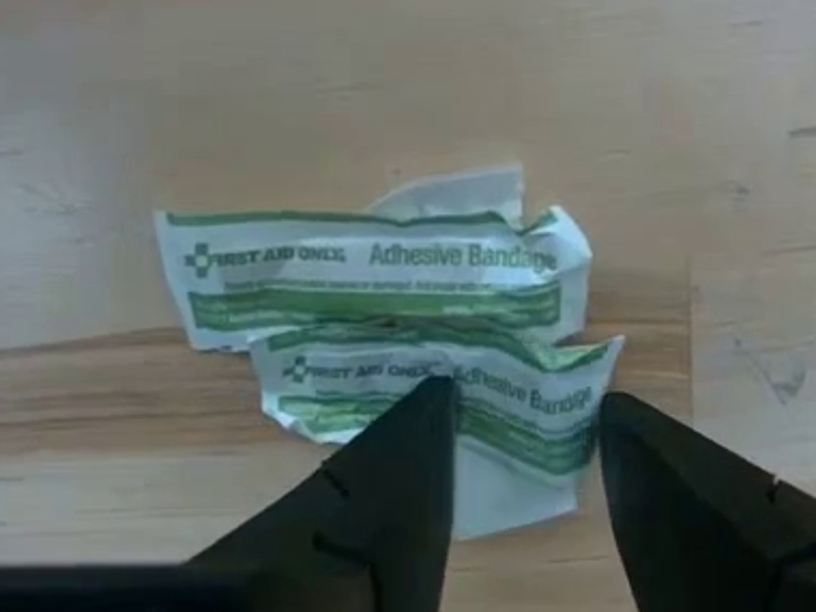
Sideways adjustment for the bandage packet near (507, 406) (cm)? left by 0.3
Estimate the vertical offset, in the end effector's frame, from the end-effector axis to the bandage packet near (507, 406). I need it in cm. up by 0.3
